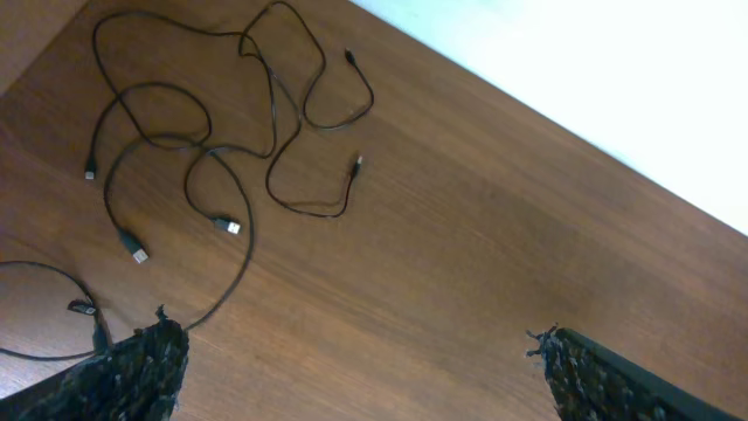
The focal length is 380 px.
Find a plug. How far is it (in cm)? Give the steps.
Pixel: (131, 243)
Endpoints: (120, 229), (144, 260)
Span in the image = √((144 − 120)² + (260 − 229)²) = 39 px
Physical span ≈ 4.7 cm
Depth = focal length × physical span ÷ span in the image = 380 × 4.7 ÷ 39 = 45.8 cm
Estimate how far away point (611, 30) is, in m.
0.444
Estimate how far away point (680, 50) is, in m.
0.427
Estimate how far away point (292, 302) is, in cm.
48.2
